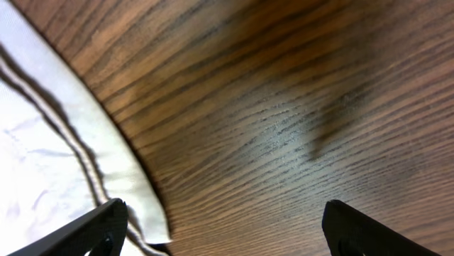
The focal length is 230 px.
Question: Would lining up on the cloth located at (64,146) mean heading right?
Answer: No

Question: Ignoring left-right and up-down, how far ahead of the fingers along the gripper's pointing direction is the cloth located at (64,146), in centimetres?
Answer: The cloth located at (64,146) is 4.0 cm ahead.

